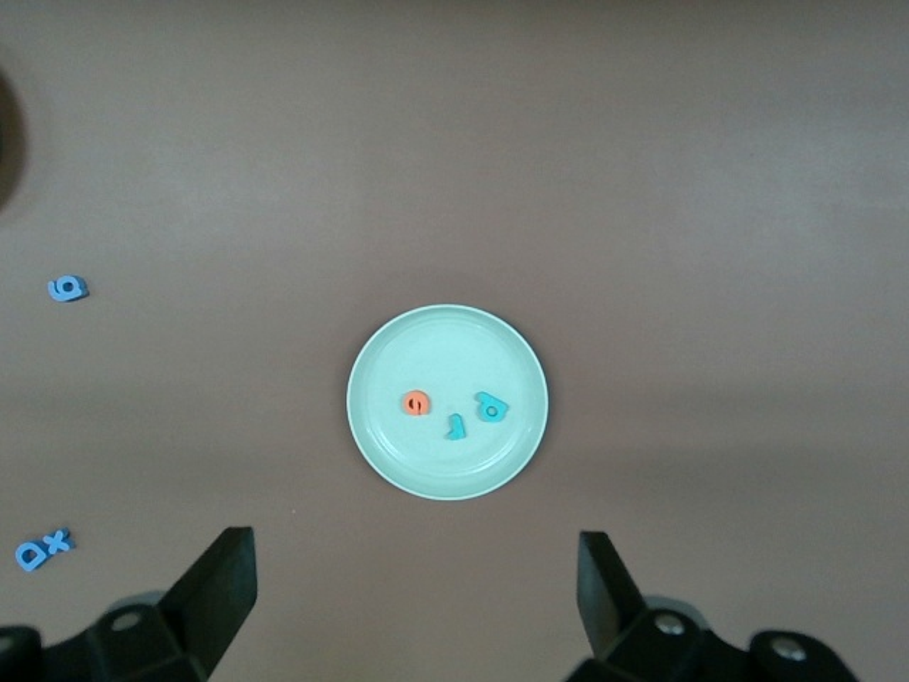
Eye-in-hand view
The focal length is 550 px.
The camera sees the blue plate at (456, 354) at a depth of 55.6 centimeters.
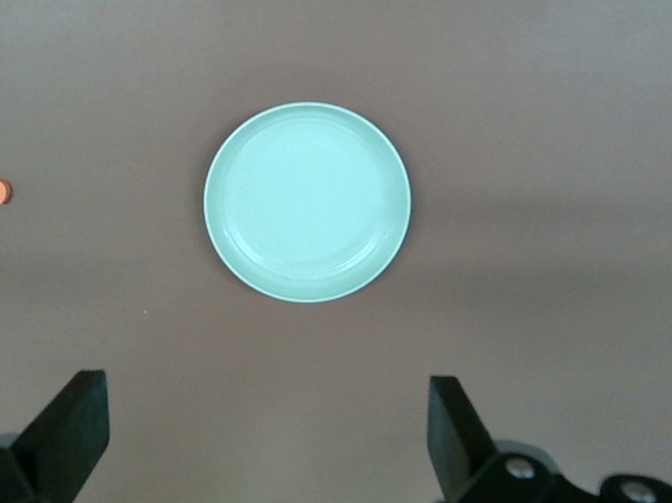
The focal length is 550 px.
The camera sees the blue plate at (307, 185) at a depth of 54.4 centimeters.
